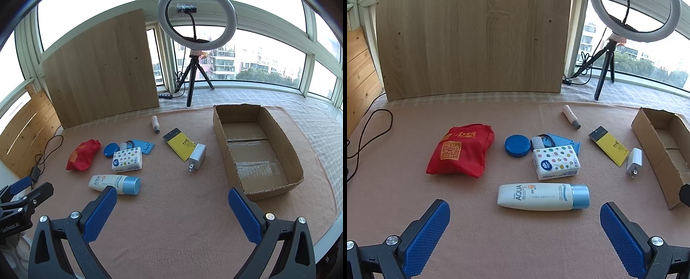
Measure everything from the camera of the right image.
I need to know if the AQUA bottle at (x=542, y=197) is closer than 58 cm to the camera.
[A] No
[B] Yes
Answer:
[B]
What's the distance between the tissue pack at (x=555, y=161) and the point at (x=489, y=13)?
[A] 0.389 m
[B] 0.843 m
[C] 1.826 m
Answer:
[A]
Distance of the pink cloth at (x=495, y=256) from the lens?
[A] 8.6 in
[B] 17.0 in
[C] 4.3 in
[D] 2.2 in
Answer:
[A]
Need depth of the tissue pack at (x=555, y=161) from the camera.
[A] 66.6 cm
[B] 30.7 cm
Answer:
[B]
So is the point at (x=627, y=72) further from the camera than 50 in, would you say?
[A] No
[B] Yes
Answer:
[A]
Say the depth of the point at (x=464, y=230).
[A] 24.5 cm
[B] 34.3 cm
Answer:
[A]
